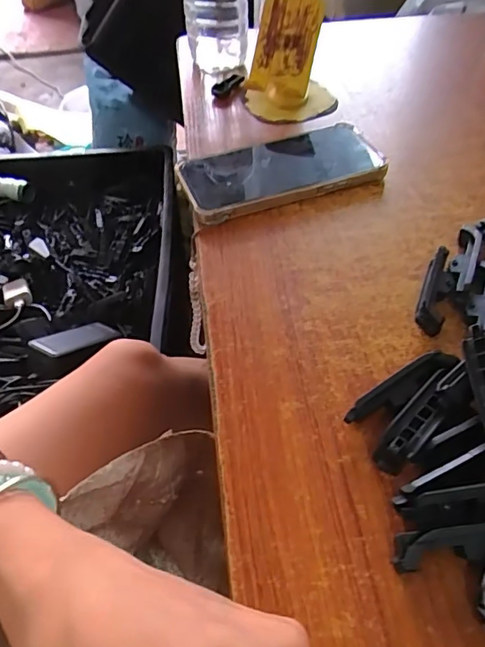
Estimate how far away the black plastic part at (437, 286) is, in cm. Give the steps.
Opposite edges: (447, 249), (424, 333)
Actual span ≈ 5.8 cm
Span in pixels = sqrt((447 - 424)^2 + (333 - 249)^2) = 87 px
Focal length ≈ 510 px
Distance = focal length * actual span / span in pixels = 510 * 5.8 / 87 = 34.0 cm
